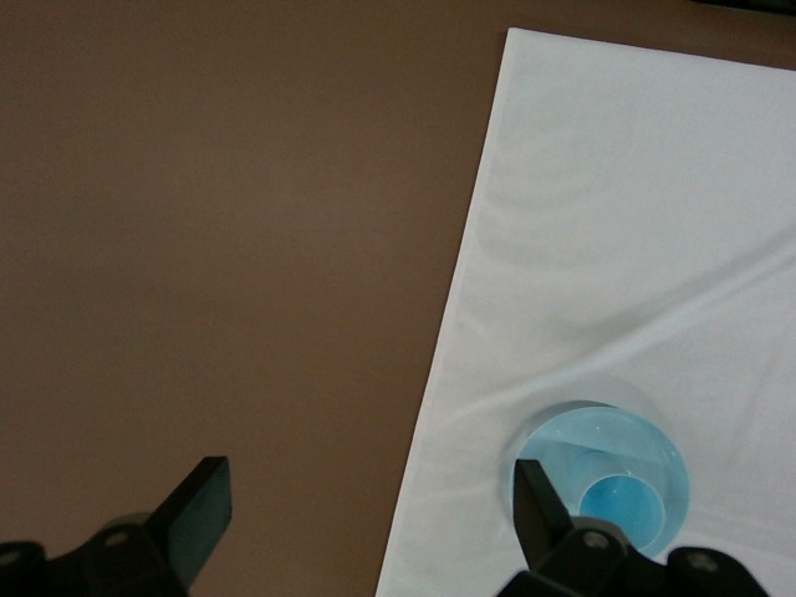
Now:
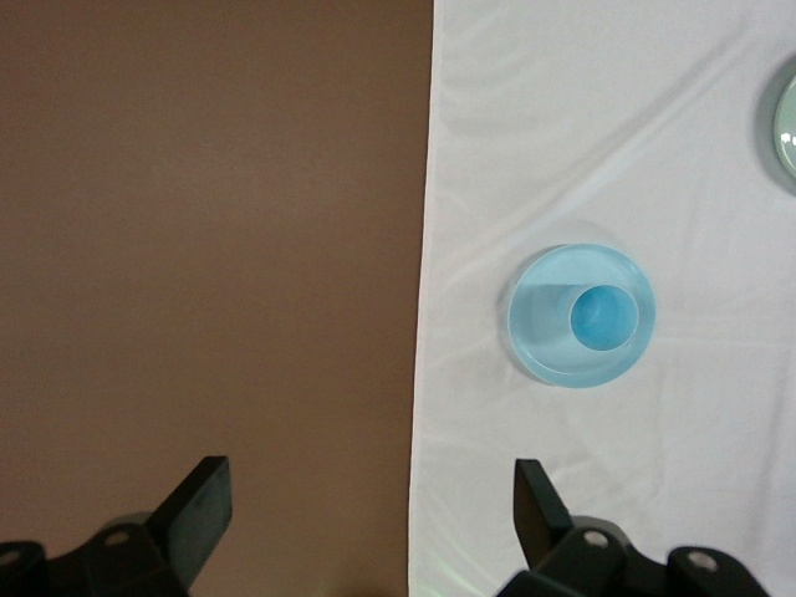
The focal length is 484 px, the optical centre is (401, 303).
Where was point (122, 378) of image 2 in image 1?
[92, 438]
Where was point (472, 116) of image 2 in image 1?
[512, 239]
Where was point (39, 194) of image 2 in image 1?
[49, 236]
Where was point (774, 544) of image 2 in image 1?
out of view
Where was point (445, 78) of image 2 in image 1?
[490, 194]
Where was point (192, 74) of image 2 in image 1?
[221, 142]
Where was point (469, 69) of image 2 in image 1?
[518, 188]
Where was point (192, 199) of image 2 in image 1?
[196, 270]
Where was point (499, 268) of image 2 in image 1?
[512, 411]
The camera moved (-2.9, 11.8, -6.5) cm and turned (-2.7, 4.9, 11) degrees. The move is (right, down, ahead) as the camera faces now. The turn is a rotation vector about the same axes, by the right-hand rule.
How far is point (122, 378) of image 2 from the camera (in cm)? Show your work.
Same point in image 1: (92, 438)
Lens distortion: small
With the camera's turn undone = (92, 438) rotated by (2.7, -4.9, -11) degrees = (67, 484)
Shift in y = 484 - 378 = 106 px
Pixels from centre = 484 - 303 = 181 px
Depth = (focal length * move down - pixels from centre * move ahead) / shift = (484 * 11.8 - 181 * (-6.5)) / 106 = (5711.2 - (-1176.5)) / 106 = 6887.7 / 106 = 65.0 cm
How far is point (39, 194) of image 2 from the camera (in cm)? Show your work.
Same point in image 1: (49, 236)
Lens distortion: small
With the camera's turn undone = (49, 236) rotated by (2.7, -4.9, -11) degrees = (-30, 285)
Shift in y = 285 - 194 = 91 px
Pixels from centre = 285 - 303 = -18 px
Depth = (focal length * move down - pixels from centre * move ahead) / shift = (484 * 11.8 - (-18) * (-6.5)) / 91 = (5711.2 - 117) / 91 = 5594.2 / 91 = 61.5 cm
